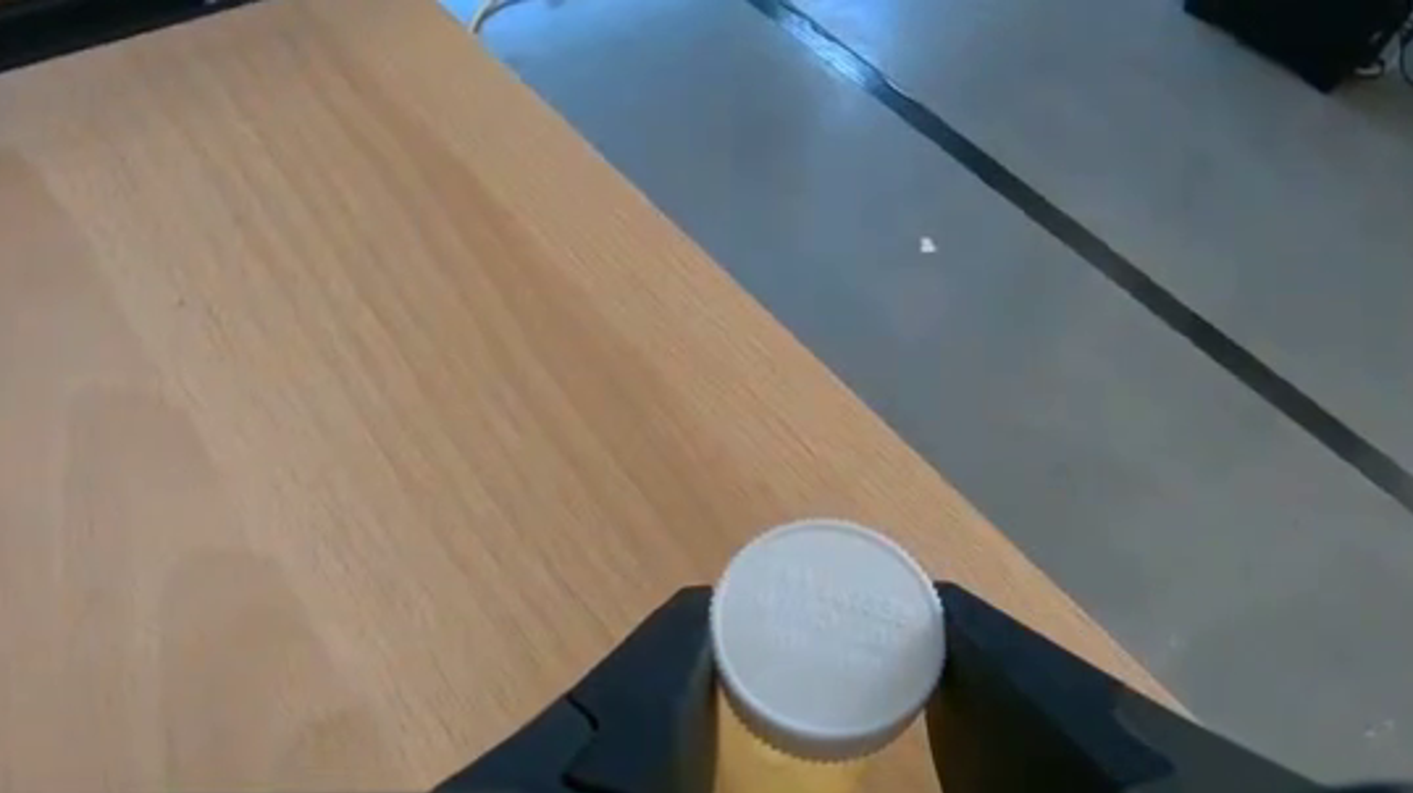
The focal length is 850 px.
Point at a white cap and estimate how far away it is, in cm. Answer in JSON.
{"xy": [828, 631], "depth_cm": 9.3}
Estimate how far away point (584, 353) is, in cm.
19.4
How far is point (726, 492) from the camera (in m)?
0.179
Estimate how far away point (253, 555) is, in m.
0.158
